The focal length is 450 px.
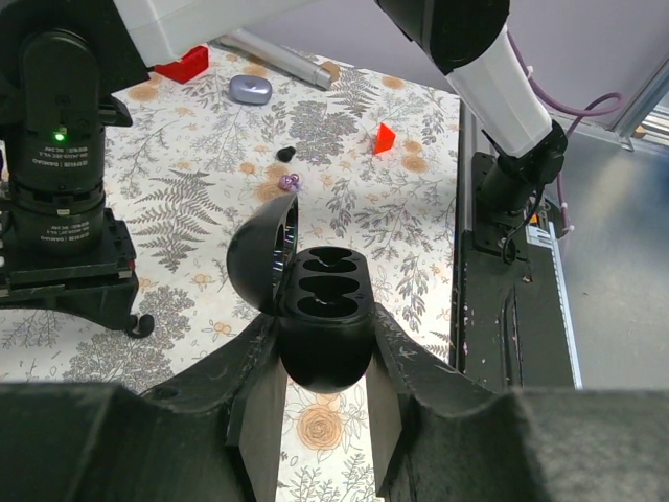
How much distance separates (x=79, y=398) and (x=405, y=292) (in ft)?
1.582

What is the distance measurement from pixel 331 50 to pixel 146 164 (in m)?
0.434

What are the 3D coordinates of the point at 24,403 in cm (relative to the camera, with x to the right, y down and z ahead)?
(-2.3, 1.1, 3.3)

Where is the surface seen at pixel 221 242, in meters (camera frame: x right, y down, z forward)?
(-0.127, -0.010, 0.501)

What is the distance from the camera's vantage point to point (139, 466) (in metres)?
0.042

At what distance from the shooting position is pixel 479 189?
2.037 feet

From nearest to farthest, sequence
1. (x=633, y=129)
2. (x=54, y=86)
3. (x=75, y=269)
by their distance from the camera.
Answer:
(x=54, y=86) → (x=75, y=269) → (x=633, y=129)

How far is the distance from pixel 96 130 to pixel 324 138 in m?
0.409

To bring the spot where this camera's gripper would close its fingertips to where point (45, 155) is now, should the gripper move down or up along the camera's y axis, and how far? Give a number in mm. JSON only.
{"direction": "up", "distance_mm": 78}

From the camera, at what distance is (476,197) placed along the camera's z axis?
0.616 metres

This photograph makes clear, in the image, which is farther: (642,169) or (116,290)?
(642,169)

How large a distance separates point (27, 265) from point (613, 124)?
0.921 m

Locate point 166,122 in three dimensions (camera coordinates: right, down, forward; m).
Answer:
(-0.230, -0.175, 0.614)

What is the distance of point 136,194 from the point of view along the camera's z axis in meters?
0.522

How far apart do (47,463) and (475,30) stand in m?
0.350

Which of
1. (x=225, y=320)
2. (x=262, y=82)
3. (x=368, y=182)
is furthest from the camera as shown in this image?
(x=262, y=82)

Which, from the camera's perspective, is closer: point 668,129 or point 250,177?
point 250,177

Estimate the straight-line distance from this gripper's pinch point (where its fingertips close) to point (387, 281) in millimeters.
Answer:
365

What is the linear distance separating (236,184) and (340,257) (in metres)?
0.447

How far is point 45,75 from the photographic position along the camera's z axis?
0.222 meters

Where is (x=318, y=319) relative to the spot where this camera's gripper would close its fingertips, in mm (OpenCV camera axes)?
(-1, -4, -39)

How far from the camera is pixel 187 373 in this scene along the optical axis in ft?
0.281

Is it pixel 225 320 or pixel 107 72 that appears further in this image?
pixel 225 320

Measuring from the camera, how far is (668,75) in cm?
74.1

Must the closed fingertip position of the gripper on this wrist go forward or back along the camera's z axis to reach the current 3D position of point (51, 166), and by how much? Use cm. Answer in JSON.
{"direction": "forward", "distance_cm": 12.4}

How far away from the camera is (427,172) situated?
25.60 inches

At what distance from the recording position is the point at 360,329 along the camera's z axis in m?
0.112
